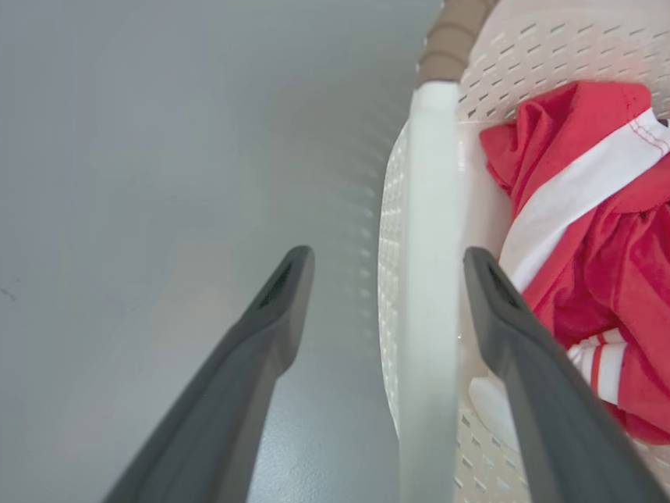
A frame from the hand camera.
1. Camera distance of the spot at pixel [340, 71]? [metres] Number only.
0.220
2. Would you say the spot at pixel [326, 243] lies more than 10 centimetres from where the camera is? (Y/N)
Y
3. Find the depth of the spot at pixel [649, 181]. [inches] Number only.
6.1
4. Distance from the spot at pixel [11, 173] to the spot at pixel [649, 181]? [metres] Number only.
0.313
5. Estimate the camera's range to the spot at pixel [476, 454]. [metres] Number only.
0.187
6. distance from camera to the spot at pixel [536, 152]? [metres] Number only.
0.171
